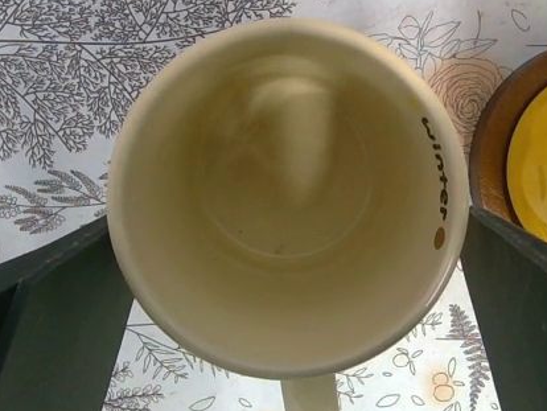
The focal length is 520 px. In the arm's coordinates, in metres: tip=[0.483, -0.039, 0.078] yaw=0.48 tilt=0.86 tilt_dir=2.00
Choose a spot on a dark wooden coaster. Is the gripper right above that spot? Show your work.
Dark wooden coaster: pixel (530, 78)
Where the gripper would land: (298, 205)
Gap right in the image ≈ 0.094 m
Gap up in the image ≈ 0.047 m
Image right, in the arm's axes = (cos(yaw), sin(yaw)) = (cos(0.48), sin(0.48)) = (0.887, 0.462)
Image up, in the arm's axes = (-sin(yaw), cos(yaw)) = (-0.462, 0.887)
Move = gap right * image right + gap up * image up = 0.094 * (0.887, 0.462) + 0.047 * (-0.462, 0.887) = (0.062, 0.085) m
Goal = tip + move = (0.483, -0.039) + (0.062, 0.085) = (0.545, 0.046) m
Length of the move = sqrt(0.062^2 + 0.085^2) = 0.105 m
Lined up (within 0.02 m)? 0.105 >= 0.02, so no
